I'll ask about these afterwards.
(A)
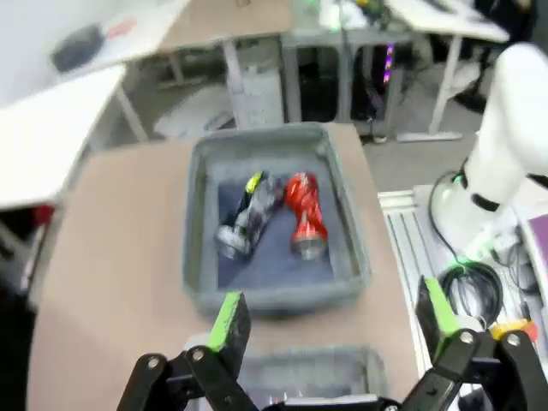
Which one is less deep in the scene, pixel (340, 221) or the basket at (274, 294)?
The basket at (274, 294)
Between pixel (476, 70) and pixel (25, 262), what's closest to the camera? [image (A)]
Pixel (25, 262)
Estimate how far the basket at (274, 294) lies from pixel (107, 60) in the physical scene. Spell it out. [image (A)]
One hundred thirty-eight centimetres
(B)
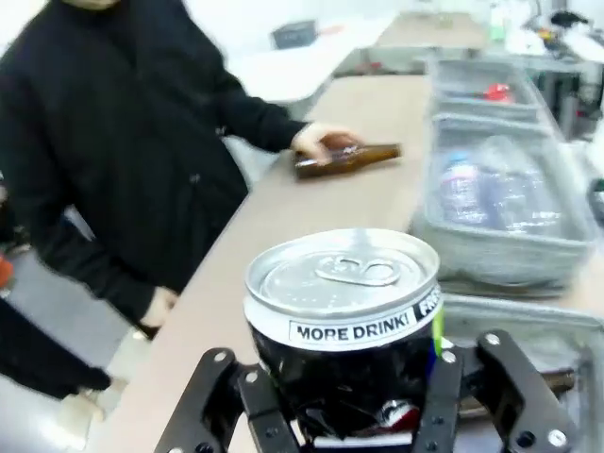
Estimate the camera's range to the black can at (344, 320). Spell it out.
Eight centimetres
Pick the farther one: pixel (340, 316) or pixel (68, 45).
Pixel (68, 45)
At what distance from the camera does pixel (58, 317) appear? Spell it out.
One hundred seventy-seven centimetres
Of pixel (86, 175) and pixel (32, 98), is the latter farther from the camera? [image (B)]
No
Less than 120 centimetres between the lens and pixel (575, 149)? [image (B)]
Yes
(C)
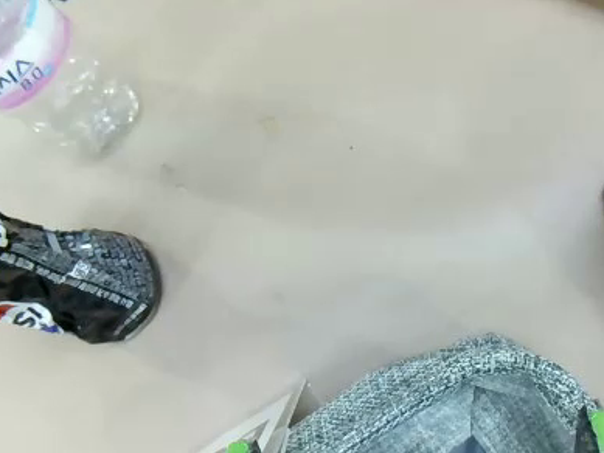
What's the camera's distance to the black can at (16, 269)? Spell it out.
Nineteen centimetres
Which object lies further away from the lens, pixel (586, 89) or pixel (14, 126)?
Pixel (14, 126)
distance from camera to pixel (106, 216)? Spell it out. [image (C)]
Thirty centimetres
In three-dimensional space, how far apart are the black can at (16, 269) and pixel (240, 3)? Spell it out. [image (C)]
Nineteen centimetres
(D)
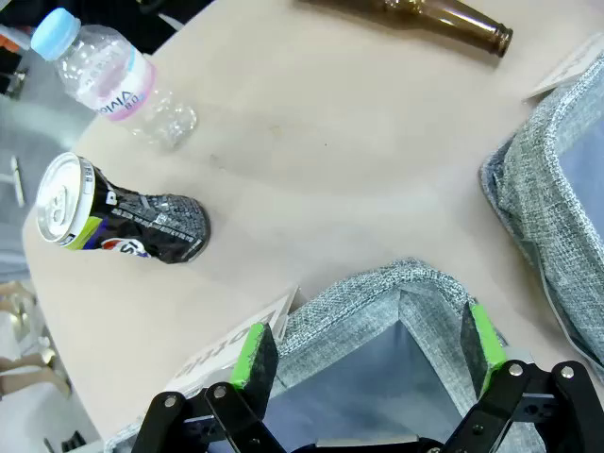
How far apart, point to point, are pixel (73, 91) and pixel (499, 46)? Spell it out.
Thirty-one centimetres
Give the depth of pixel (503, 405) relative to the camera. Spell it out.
Seven centimetres
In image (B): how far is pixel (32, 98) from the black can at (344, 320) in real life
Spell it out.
Fifty-five centimetres
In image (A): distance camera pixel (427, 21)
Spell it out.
One hundred twenty-three centimetres
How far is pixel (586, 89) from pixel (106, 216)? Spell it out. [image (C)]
Twenty-five centimetres
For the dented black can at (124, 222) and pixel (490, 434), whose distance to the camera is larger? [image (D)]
The dented black can at (124, 222)
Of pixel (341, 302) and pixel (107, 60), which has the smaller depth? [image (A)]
Pixel (341, 302)
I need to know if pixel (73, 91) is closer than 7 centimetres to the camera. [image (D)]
No
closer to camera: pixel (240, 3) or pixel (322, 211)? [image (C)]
Pixel (322, 211)
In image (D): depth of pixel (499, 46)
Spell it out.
Twenty centimetres
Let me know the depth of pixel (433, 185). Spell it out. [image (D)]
Twenty-three centimetres
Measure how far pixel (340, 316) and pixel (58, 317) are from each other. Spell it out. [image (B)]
Two hundred thirty-seven centimetres
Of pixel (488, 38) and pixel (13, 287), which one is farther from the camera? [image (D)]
Pixel (13, 287)
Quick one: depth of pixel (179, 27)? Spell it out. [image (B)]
Fifty centimetres
